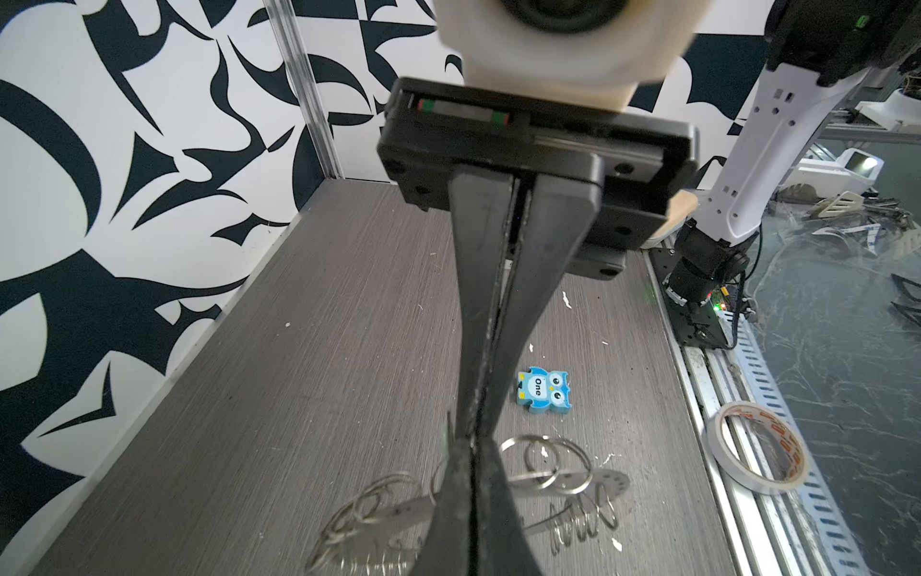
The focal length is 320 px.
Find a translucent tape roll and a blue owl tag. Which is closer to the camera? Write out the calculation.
Translucent tape roll: at (788, 438), depth ≈ 38.4 cm
Blue owl tag: at (542, 387), depth ≈ 43.0 cm
Comparison: 38.4 < 43.0
Answer: translucent tape roll
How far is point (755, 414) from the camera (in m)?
0.407
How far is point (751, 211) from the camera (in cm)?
39.6
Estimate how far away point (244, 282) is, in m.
0.593
